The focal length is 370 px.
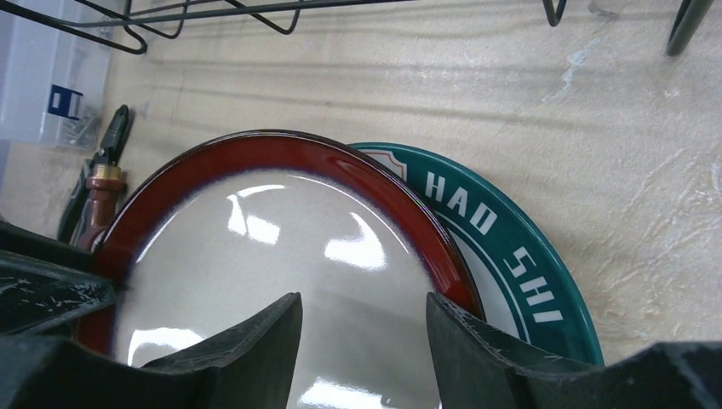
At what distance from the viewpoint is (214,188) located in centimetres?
18.9

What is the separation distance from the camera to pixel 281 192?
0.580ft

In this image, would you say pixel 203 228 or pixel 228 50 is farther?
pixel 228 50

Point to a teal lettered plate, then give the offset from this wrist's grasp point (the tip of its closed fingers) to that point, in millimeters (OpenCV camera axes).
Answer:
(511, 248), offset (55, -22, -11)

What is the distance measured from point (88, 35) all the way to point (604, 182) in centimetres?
39.6

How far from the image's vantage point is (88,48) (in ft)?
1.14

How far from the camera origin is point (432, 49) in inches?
7.21

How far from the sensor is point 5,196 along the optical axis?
50.3 centimetres

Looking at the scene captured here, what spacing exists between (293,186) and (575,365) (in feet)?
0.44

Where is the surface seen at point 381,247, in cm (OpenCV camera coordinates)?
(0.6, 1.6, 15.6)

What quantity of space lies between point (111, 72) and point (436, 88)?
13.93 inches

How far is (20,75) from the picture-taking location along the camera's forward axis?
37.2cm

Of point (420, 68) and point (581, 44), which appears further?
point (420, 68)

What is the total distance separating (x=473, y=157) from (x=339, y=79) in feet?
0.31

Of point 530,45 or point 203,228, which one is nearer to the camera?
point 530,45

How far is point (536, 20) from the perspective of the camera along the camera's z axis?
15.8 centimetres

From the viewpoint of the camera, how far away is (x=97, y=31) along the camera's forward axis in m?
0.36

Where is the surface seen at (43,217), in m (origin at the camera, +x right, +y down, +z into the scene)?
(-0.375, 0.010, 0.422)
